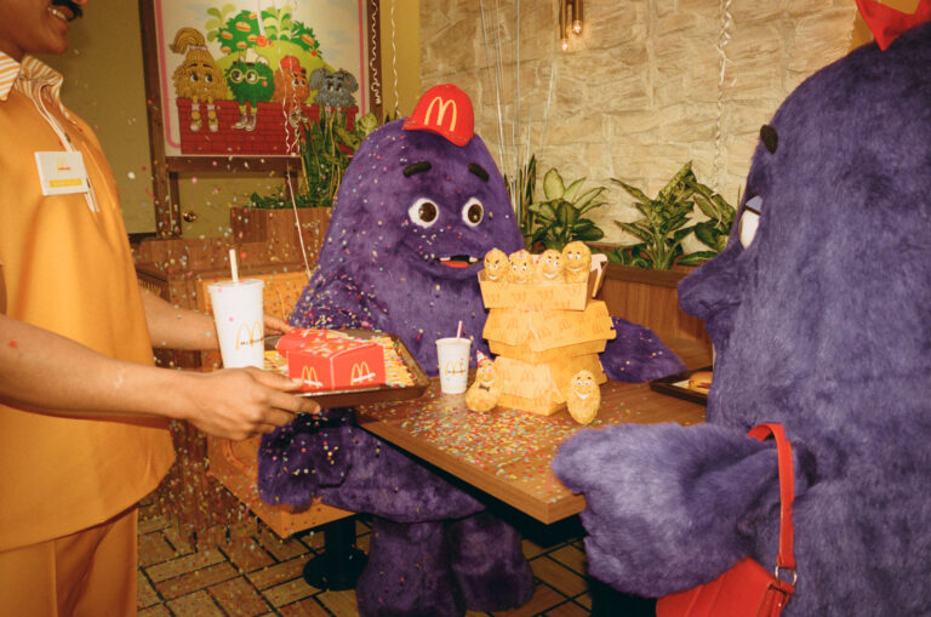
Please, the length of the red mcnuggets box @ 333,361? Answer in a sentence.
Along its longest axis, the red mcnuggets box @ 333,361 measures 0.19 meters.

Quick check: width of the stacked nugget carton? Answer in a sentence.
The stacked nugget carton is roughly 0.26 meters across.

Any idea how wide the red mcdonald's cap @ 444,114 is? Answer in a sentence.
In reality, the red mcdonald's cap @ 444,114 is 0.15 meters wide.

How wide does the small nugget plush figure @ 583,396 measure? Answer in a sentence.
The small nugget plush figure @ 583,396 has a width of 0.07 meters.

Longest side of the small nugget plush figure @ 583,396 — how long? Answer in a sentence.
At full length, the small nugget plush figure @ 583,396 measures close to 0.10 meters.

